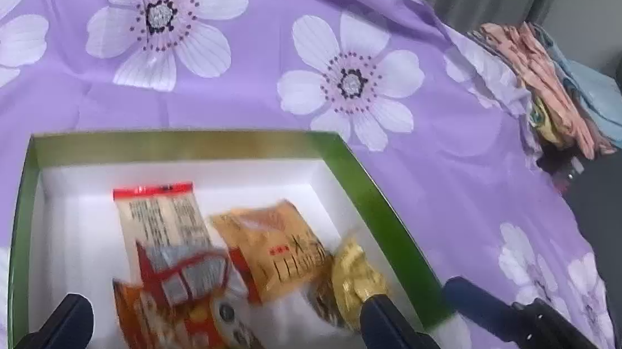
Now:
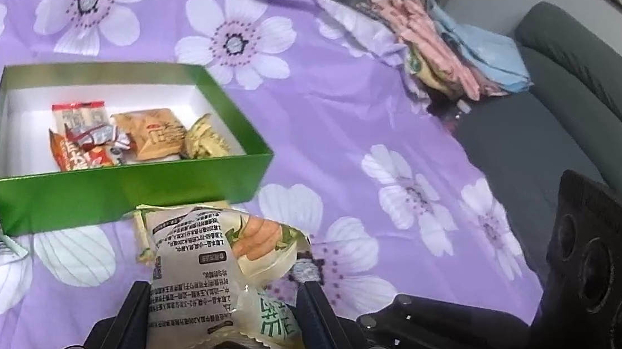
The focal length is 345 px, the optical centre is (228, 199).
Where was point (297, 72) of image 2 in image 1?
[423, 125]
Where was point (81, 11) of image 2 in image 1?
[151, 29]
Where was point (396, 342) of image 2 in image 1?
moved
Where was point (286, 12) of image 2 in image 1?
[411, 44]
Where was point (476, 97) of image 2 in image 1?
[590, 156]
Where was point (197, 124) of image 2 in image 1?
[343, 247]
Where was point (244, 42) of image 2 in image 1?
[362, 81]
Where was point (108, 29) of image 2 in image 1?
[189, 55]
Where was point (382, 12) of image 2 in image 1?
[500, 46]
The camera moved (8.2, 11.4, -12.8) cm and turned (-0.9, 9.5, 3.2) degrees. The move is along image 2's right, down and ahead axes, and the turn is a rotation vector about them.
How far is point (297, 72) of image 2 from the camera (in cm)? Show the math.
In image 1: (423, 125)
Lens distortion: too large to triangulate
Depth by eye ≈ 65.8 cm
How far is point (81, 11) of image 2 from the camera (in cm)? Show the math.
In image 1: (151, 29)
Lens distortion: too large to triangulate
Depth by eye ≈ 51.3 cm
